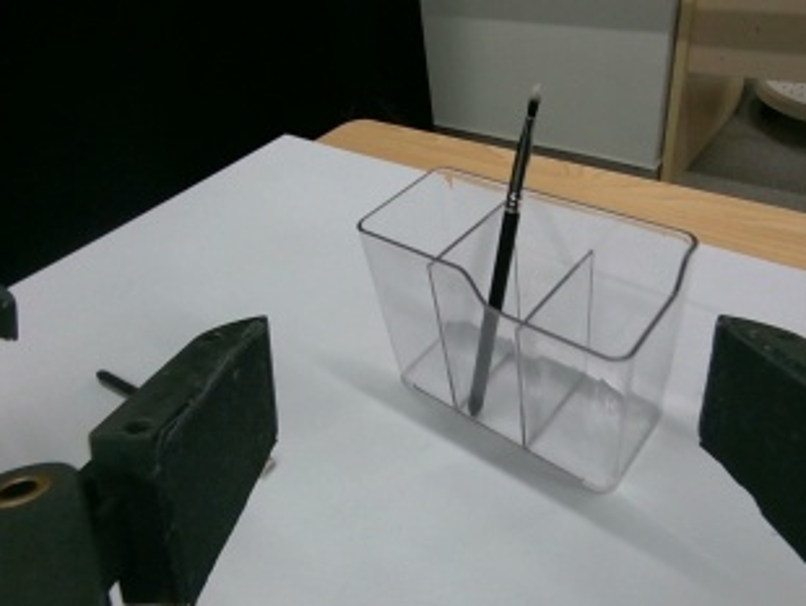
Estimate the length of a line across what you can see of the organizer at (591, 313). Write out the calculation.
True size ≈ 11.1 cm
Edge pixels: (481, 423), (543, 195)
Size in the image = sqrt((543 - 481)^2 + (423 - 195)^2) = 236 px
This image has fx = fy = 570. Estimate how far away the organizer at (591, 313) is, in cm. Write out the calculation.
Depth = focal length * true size / size in the image = 570 * 11.1 / 236 = 26.8 cm
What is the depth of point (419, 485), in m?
0.26
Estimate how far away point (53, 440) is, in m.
0.31
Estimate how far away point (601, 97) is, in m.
1.45
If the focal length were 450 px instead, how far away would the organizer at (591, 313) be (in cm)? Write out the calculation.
Depth = focal length * true size / size in the image = 450 * 11.1 / 236 = 21.2 cm
